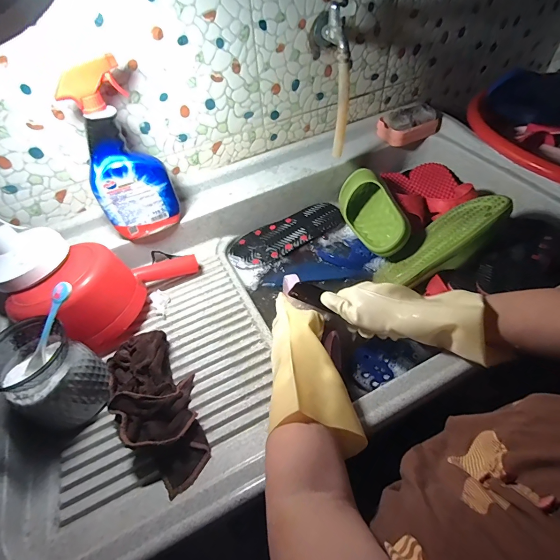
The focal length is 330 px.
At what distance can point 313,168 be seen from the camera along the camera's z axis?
70.9 centimetres

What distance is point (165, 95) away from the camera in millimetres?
544

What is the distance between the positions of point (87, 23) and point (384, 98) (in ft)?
1.942

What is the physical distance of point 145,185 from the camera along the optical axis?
21.44 inches

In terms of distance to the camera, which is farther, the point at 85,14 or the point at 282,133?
the point at 282,133

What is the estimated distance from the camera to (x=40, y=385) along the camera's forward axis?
0.383 m

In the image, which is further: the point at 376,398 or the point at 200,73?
the point at 200,73

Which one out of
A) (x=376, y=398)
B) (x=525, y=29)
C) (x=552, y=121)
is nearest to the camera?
(x=376, y=398)

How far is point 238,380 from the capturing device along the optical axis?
0.455 metres

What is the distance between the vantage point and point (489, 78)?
33.73 inches

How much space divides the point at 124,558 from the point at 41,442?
0.636ft

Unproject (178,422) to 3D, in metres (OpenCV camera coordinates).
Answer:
(-0.124, 0.174, 0.398)

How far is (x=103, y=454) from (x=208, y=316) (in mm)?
232

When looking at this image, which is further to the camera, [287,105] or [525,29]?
[525,29]

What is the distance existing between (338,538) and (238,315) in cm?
35.8

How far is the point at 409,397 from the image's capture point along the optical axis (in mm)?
384

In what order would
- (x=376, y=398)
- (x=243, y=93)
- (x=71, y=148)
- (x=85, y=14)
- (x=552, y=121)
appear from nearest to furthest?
(x=376, y=398) < (x=85, y=14) < (x=71, y=148) < (x=243, y=93) < (x=552, y=121)

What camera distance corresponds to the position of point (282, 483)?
0.264 meters

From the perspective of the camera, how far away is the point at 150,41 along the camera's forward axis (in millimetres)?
487

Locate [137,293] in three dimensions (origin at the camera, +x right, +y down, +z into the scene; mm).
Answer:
(-240, 23, 549)

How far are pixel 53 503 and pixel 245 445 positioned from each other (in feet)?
0.734

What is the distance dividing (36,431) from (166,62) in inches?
22.01

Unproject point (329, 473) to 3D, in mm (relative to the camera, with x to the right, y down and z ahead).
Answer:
(42, 163, 274)
